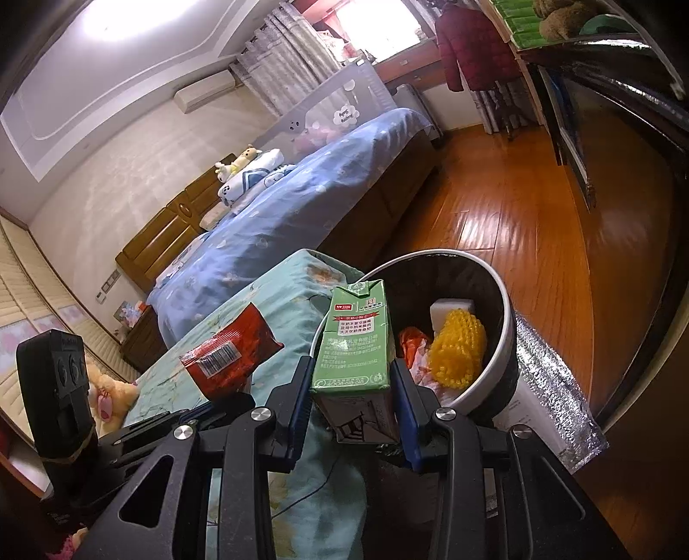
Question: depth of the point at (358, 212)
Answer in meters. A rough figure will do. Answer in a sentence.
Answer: From the lens, the point at (358, 212) is about 1.04 m away.

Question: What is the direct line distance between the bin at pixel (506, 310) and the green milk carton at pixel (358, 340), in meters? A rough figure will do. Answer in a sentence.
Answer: Measured in 3D, the distance from the bin at pixel (506, 310) to the green milk carton at pixel (358, 340) is 0.13 m.

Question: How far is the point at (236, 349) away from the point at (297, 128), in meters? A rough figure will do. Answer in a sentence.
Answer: The vector from the point at (236, 349) to the point at (297, 128) has a length of 2.34 m.

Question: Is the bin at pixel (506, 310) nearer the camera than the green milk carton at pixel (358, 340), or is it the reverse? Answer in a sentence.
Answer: Comparing the bin at pixel (506, 310) with the green milk carton at pixel (358, 340), the nearer to the camera is the green milk carton.

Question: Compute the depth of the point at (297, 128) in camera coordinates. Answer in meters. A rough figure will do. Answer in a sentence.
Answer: The camera is separated from the point at (297, 128) by 1.94 m.

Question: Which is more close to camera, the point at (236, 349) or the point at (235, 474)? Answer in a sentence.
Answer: Of the point at (236, 349) and the point at (235, 474), the camera is closer to the point at (235, 474).

